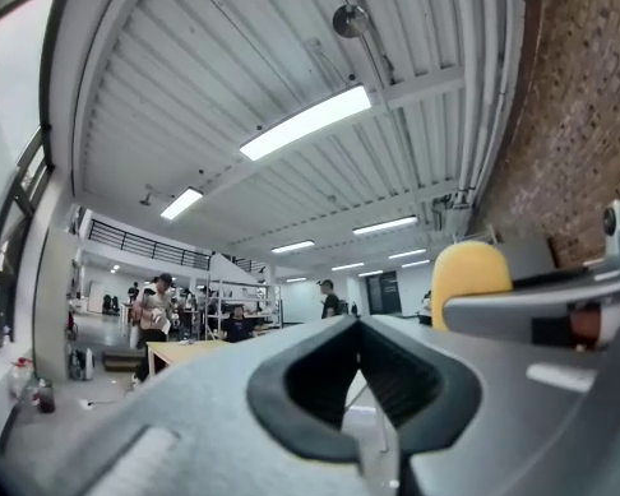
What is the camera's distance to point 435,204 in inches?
112.57

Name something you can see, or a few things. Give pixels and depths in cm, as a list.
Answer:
- soap (471,269): 9.5 cm

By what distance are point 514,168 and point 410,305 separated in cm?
443.1

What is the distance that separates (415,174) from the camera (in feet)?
7.162

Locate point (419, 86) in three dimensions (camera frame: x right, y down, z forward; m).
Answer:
(0.744, -1.175, 0.948)

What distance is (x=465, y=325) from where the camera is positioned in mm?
80

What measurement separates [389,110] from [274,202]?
2152 mm

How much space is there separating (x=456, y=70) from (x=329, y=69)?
956mm

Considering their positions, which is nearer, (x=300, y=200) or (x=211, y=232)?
(x=300, y=200)

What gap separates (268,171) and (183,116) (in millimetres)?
1085

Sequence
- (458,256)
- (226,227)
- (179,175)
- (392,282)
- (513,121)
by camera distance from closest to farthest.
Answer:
(458,256) < (513,121) < (179,175) < (226,227) < (392,282)

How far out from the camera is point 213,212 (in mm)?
3254

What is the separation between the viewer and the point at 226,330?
11.380ft

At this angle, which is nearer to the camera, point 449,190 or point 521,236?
point 521,236

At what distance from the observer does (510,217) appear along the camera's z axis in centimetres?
135.2

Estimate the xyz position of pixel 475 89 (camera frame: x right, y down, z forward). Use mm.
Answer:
(1025, -1017, 694)

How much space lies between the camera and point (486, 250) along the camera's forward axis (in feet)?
0.304

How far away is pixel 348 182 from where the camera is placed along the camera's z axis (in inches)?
96.14
